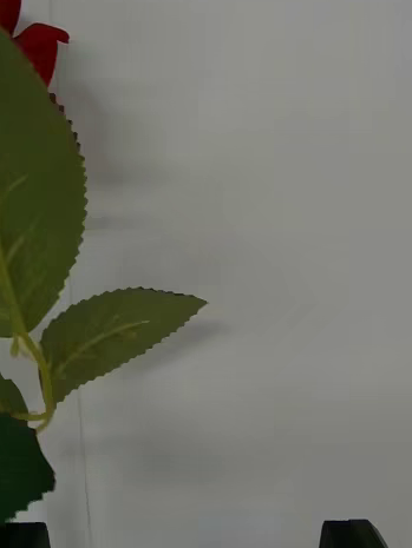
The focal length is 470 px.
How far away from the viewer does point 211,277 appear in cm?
16.9

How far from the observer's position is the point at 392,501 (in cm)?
17.8

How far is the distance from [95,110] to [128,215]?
38 millimetres

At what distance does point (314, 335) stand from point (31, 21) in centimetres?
14.9

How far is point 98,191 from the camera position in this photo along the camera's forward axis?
0.165 meters

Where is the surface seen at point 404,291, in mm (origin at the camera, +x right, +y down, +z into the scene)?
(73, 7, 175)

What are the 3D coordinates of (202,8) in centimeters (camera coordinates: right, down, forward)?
(-0.1, -9.1, 16.5)

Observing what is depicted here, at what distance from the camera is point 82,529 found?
0.555ft

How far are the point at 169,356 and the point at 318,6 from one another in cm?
13.3

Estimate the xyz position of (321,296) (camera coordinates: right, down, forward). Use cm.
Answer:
(4.2, 0.8, 17.3)

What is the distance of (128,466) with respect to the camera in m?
0.170

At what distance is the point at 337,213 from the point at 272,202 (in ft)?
0.078

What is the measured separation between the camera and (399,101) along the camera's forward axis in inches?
6.78

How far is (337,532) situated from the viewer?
10.3 centimetres

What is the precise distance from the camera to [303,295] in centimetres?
17.2

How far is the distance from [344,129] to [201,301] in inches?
3.12

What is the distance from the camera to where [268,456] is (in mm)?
174

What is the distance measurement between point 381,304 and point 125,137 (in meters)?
0.111
